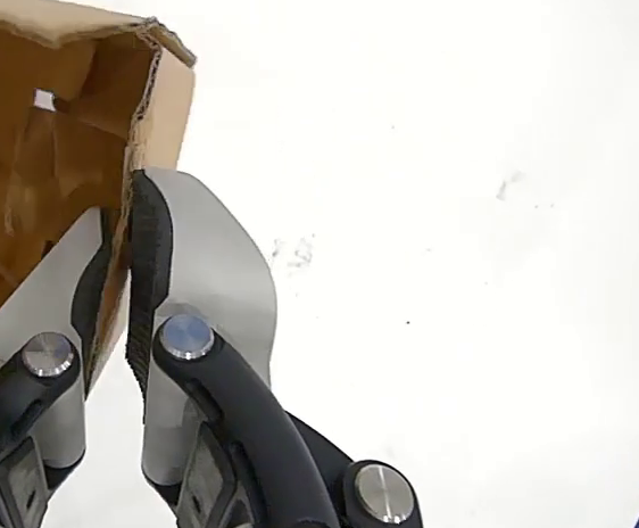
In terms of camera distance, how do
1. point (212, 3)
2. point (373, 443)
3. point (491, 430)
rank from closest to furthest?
point (212, 3), point (373, 443), point (491, 430)

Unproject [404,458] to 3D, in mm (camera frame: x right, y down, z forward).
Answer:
(44, 114, 357)

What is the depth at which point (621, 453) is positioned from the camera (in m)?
0.484

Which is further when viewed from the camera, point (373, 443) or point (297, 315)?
point (373, 443)

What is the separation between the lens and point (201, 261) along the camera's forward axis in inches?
3.64

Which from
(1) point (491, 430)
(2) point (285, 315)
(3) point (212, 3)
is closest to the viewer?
(3) point (212, 3)

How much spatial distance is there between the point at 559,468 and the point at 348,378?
209 millimetres

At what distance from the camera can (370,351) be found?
32.2 cm

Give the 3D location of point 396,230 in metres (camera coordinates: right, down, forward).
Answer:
(0.036, -0.016, 0.312)

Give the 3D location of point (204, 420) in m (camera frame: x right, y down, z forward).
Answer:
(-0.016, 0.022, 0.077)

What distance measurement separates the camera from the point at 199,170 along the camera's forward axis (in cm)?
23.9

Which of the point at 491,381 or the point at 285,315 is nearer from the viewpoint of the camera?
the point at 285,315

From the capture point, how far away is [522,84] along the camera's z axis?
33.7 cm

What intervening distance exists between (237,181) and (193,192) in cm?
14.9

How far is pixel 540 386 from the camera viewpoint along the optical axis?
41.0 centimetres

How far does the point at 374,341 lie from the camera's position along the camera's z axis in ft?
1.056

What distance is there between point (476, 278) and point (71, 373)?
0.303 metres

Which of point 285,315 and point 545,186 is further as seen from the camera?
point 545,186

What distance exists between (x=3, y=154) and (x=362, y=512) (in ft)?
0.588

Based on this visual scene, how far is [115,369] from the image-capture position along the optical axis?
0.787ft

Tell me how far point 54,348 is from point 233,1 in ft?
0.650

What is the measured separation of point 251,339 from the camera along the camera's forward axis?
9.2 centimetres

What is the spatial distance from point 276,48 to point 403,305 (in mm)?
157
